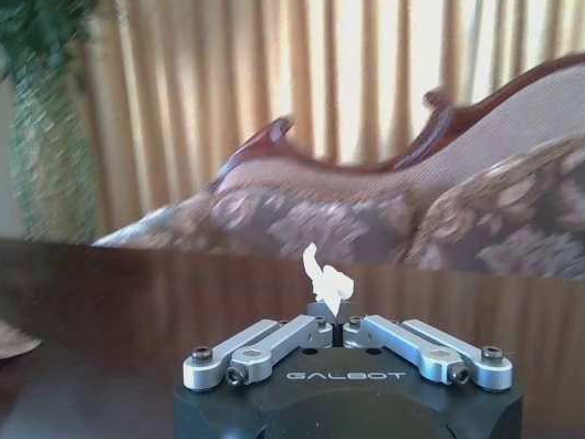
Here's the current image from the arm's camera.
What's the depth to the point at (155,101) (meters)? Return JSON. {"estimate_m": 2.40}
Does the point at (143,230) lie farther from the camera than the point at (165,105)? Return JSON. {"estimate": false}
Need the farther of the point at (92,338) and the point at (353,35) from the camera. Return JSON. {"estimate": "point at (353,35)"}
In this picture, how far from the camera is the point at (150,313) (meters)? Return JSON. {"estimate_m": 0.37}
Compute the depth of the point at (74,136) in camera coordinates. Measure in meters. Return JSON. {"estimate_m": 1.88}
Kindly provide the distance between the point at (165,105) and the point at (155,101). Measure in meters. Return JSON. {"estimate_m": 0.07}
